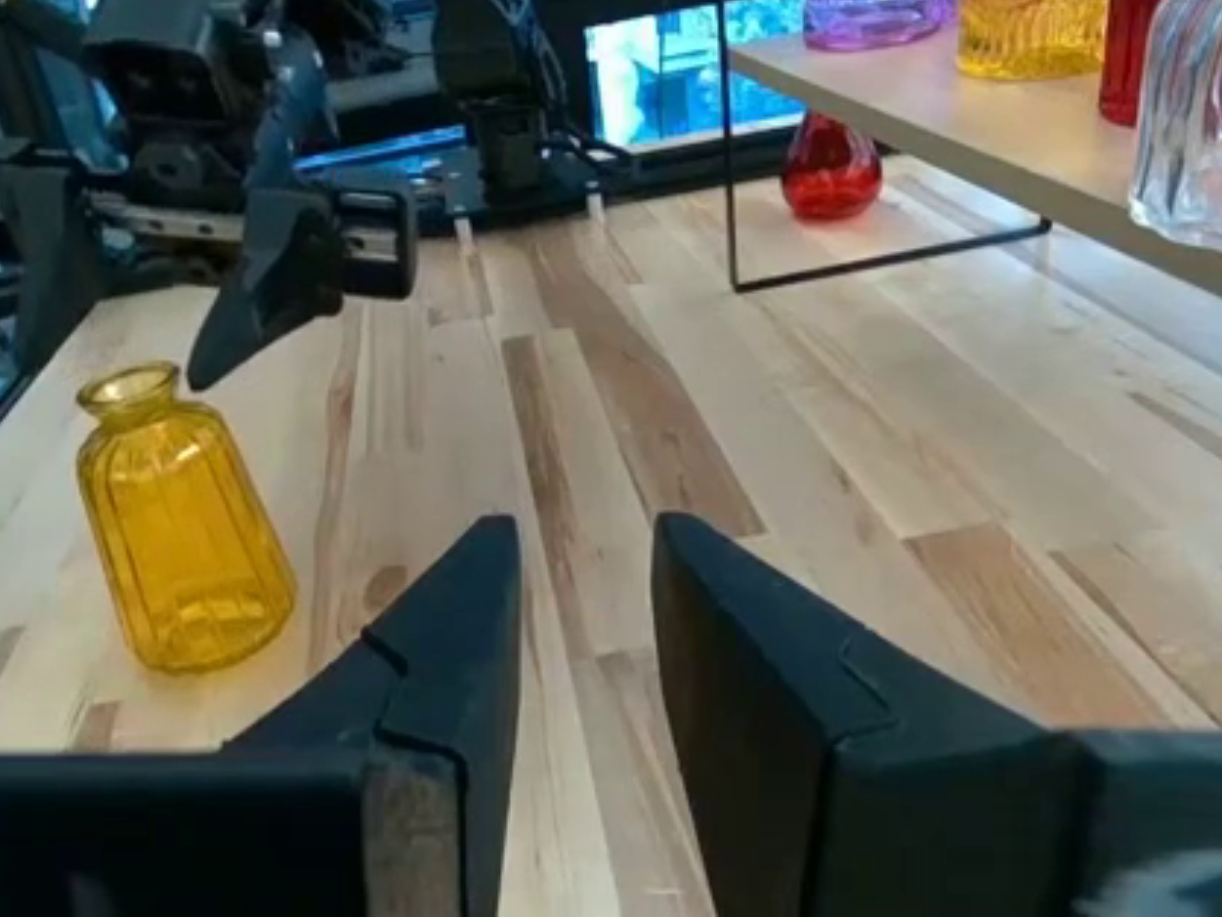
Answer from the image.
1. I need the yellow vase near column 200, row 578 at the red vase near column 833, row 165. Do I move it left or right in the picture?
right
2. When the yellow vase near column 200, row 578 is moved over to the red vase near column 833, row 165, does it end up farther from the camera or closer to it?
farther
3. If the gripper fingers can only open to 110 millimeters, is the yellow vase near column 200, row 578 too wide to fit between them? Write 1 for yes and 0 for no.
0
4. To get to the yellow vase near column 200, row 578, what vertical direction in the photo does the red vase near column 833, row 165 need to move in?
down
